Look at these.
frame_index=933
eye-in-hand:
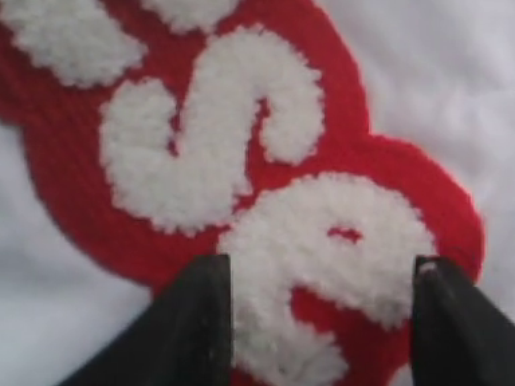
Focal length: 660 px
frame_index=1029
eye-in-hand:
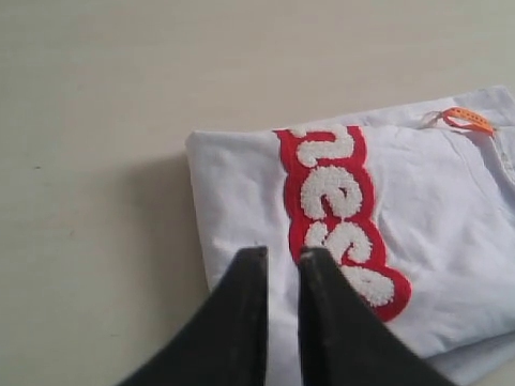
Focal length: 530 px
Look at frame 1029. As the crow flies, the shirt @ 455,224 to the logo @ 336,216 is 9.3 cm.
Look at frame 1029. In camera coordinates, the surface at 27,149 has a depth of 40.0 cm.
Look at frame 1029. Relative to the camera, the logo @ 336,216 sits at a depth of 37.3 cm.
